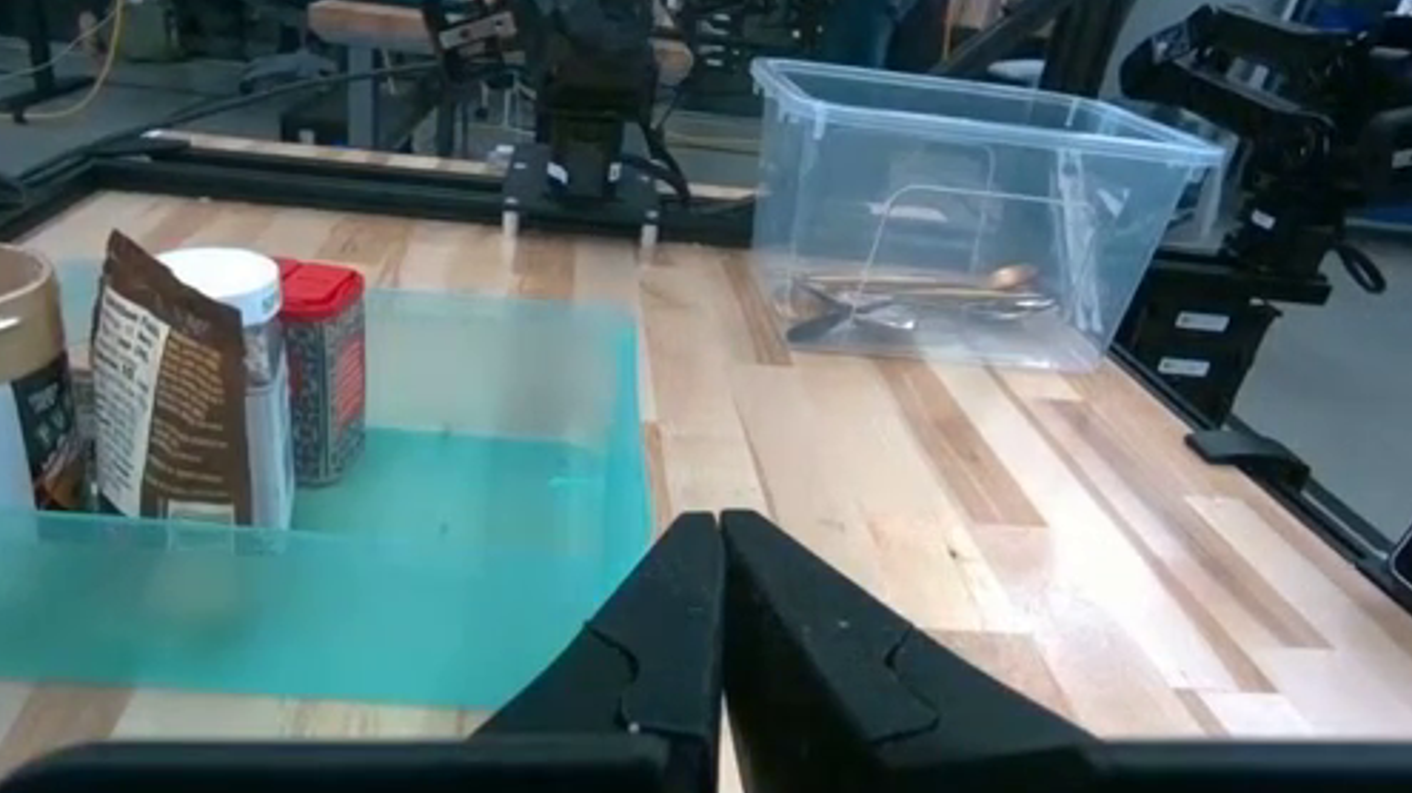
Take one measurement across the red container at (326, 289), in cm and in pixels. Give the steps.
Real size: about 9.2 cm
Edge pixels: (320, 264), (331, 480)
Size in pixels = sqrt((331 - 320)^2 + (480 - 264)^2) = 216 px
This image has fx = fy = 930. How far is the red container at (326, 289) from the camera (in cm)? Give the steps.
Depth = focal length * real size / size in pixels = 930 * 9.2 / 216 = 39.6 cm
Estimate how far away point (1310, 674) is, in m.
0.355
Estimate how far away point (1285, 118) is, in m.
0.719
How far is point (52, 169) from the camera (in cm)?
65.7
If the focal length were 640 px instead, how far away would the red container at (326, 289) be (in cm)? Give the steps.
Depth = focal length * real size / size in pixels = 640 * 9.2 / 216 = 27.3 cm
